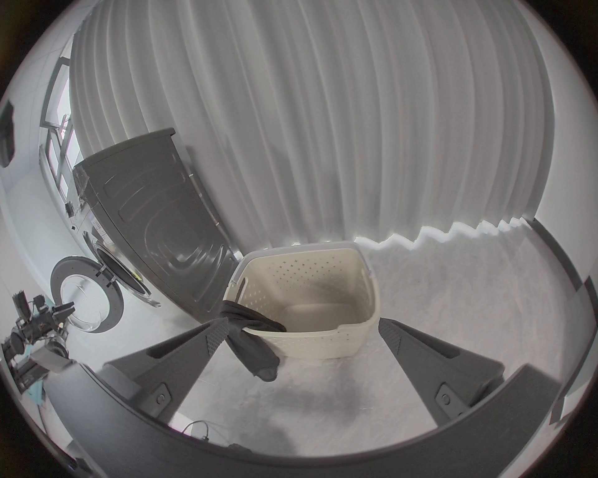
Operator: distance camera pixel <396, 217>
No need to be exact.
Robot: about 0.76 m
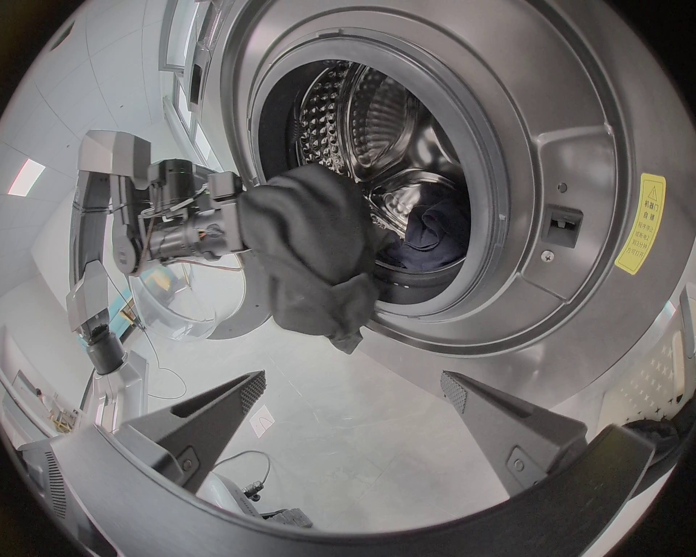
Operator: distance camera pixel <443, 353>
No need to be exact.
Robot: about 0.23 m
